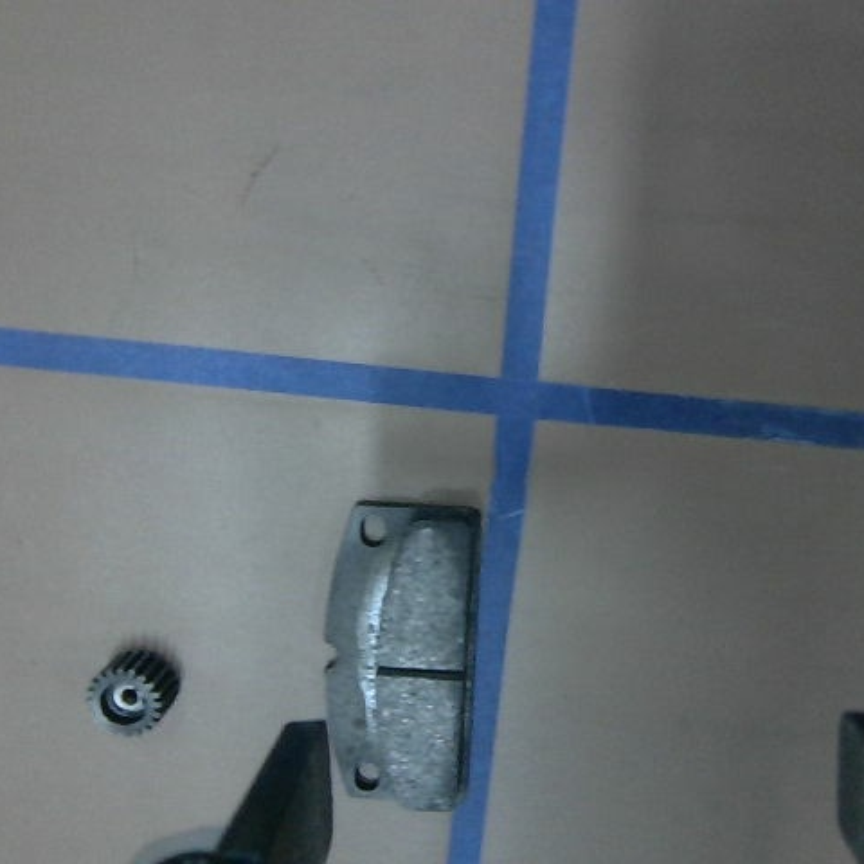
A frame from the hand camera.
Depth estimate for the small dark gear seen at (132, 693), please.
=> approximately 23.8 cm
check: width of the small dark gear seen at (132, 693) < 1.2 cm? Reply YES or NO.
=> NO
